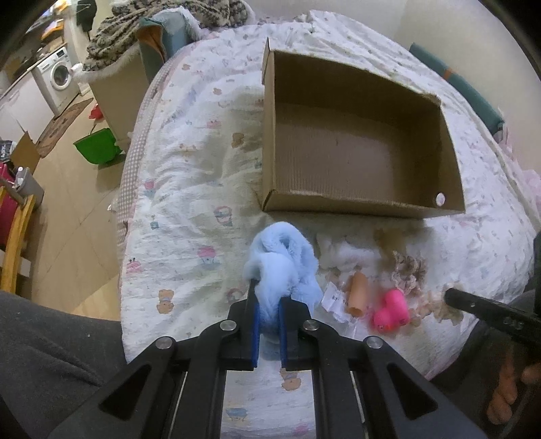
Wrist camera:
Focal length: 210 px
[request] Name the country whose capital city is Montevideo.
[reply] Uruguay
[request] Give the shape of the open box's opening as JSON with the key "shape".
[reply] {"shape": "rectangular"}
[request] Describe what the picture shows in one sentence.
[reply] A dark gripper reaches over a pale patterned bed, holding a light blue cloth near an open brown box and a scatter of small items.
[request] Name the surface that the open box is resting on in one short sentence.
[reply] It is resting on a bed with a pale patterned cover.
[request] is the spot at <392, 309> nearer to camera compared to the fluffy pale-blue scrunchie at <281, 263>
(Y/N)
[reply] N.
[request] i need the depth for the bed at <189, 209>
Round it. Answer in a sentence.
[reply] It's about 23 cm away.
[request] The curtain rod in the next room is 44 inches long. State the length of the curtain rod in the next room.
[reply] 44 inches
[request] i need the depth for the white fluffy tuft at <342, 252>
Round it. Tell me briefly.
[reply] Close to 21 cm.
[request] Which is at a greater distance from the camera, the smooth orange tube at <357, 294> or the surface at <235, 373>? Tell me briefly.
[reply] Probably the smooth orange tube at <357, 294>.
